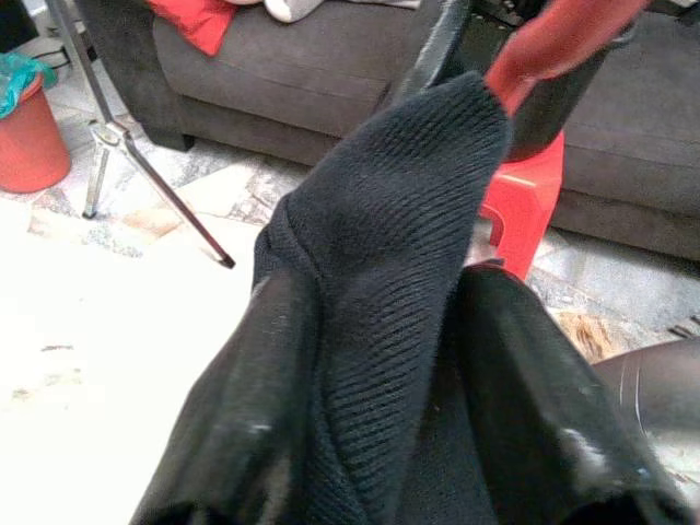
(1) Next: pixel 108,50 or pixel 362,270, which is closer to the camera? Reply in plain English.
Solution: Looking at pixel 108,50 and pixel 362,270, the camera sits closer to pixel 362,270.
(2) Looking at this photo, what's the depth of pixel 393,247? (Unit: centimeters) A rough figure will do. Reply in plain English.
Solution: In camera coordinates, pixel 393,247 has a depth of 8 centimetres.
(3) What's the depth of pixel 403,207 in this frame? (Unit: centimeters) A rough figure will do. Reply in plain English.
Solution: Pixel 403,207 is at a depth of 8 centimetres.
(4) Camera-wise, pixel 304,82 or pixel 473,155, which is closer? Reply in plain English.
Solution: From the camera's viewpoint, the closer of pixel 304,82 and pixel 473,155 is pixel 473,155.
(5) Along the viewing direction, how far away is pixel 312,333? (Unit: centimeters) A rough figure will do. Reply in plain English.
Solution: The range from the camera to pixel 312,333 is 8 centimetres.
